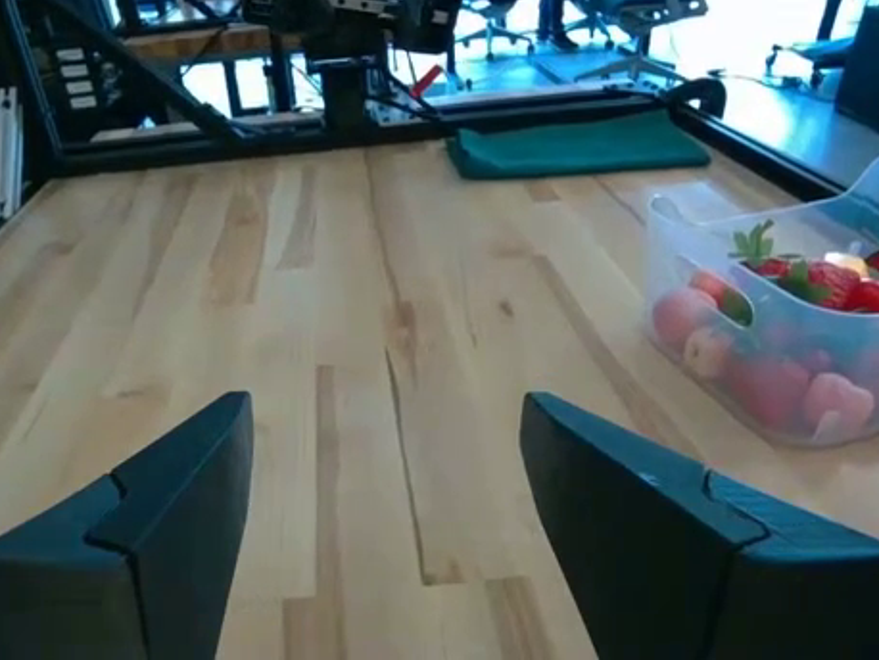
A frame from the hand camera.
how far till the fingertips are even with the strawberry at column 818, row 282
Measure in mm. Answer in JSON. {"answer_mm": 196}
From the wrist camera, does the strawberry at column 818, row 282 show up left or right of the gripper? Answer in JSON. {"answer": "right"}
